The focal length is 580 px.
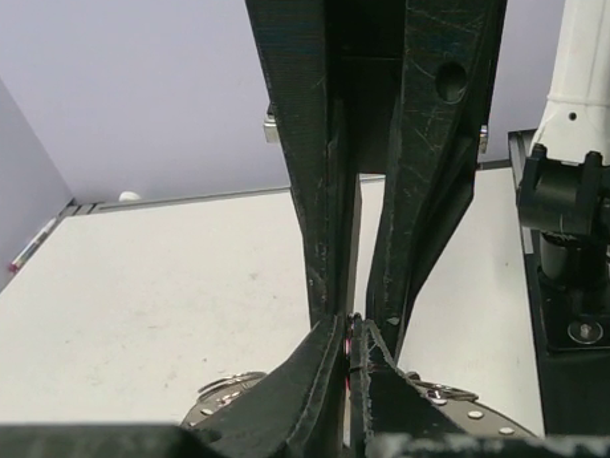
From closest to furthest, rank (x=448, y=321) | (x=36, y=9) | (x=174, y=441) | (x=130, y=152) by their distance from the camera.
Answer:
(x=174, y=441) → (x=448, y=321) → (x=36, y=9) → (x=130, y=152)

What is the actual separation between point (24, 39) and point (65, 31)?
7.2 cm

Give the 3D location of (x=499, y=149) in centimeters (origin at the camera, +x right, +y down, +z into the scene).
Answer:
(28.2, -11.5, 81.2)

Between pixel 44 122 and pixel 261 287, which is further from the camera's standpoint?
pixel 44 122

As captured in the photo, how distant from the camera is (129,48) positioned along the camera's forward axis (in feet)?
2.845

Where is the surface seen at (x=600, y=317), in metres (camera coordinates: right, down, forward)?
(0.276, 0.083, 0.505)

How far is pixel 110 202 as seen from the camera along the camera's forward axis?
102.0 centimetres

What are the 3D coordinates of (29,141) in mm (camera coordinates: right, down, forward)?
(-443, -140, 993)

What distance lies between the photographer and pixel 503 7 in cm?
14.3

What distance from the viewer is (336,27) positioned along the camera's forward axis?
15.1cm

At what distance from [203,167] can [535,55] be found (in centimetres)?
53.2

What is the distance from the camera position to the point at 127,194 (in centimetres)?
102.2

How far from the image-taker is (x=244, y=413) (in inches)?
3.29

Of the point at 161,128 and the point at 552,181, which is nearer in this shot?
the point at 552,181

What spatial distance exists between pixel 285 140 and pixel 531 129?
0.731 m

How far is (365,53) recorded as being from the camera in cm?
16.0

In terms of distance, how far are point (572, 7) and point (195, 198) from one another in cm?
62.3

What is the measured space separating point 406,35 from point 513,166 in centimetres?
67.0

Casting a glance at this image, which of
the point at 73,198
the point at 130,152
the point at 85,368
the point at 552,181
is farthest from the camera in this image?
the point at 73,198

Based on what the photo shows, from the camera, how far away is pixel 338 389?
0.375ft

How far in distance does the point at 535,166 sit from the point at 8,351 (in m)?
0.645

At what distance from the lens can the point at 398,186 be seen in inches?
5.82

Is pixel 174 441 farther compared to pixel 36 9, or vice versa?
pixel 36 9
